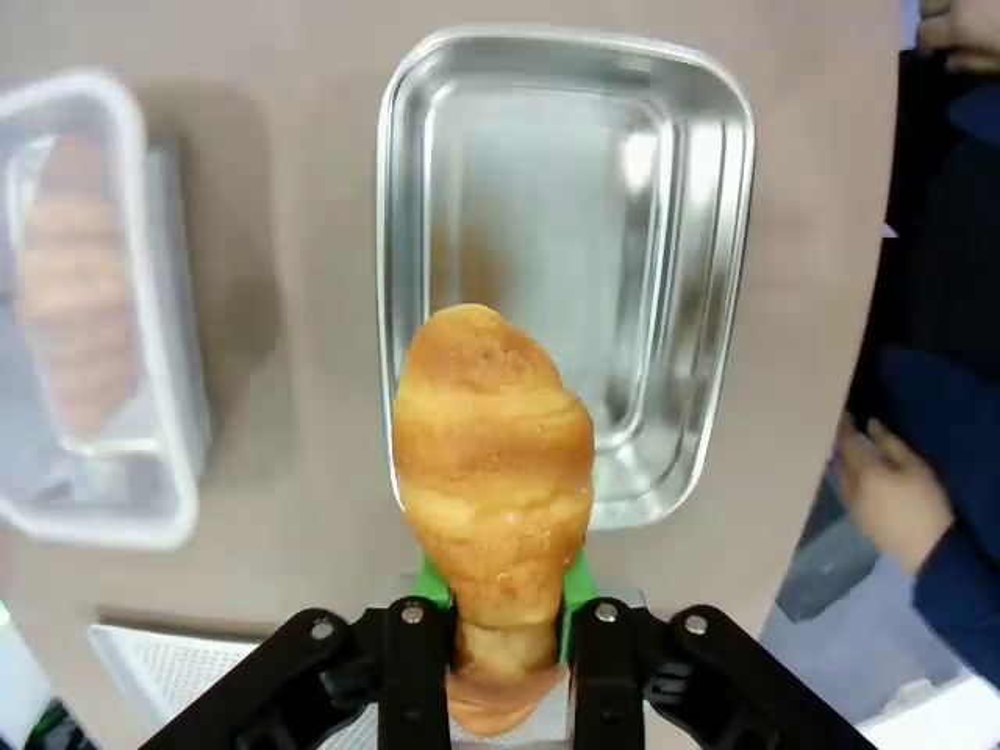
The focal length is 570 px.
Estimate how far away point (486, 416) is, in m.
0.105
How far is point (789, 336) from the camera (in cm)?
26.8
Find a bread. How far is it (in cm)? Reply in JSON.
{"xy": [491, 433], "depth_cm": 10.5}
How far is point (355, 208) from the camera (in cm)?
22.4
